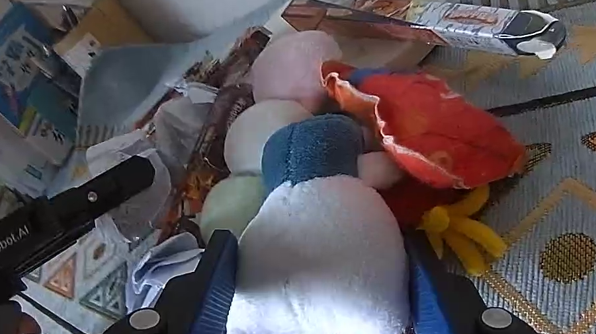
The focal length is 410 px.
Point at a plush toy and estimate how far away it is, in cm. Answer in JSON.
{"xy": [321, 256], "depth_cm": 10.0}
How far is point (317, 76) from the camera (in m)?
0.155
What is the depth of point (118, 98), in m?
0.414
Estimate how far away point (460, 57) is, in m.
0.187
